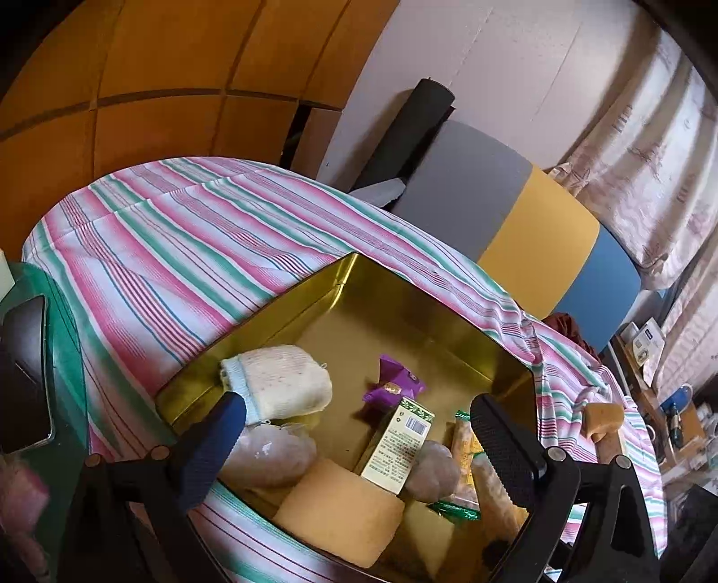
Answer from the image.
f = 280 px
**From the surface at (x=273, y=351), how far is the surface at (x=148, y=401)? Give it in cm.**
Around 11.1 cm, point to point.

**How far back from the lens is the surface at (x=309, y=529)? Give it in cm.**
11.5 cm.

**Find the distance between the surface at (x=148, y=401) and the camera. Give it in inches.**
Around 6.2 in.

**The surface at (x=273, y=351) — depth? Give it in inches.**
Somewhere near 7.5 in.

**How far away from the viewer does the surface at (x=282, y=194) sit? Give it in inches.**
Roughly 18.7 in.

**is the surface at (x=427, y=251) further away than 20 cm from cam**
yes

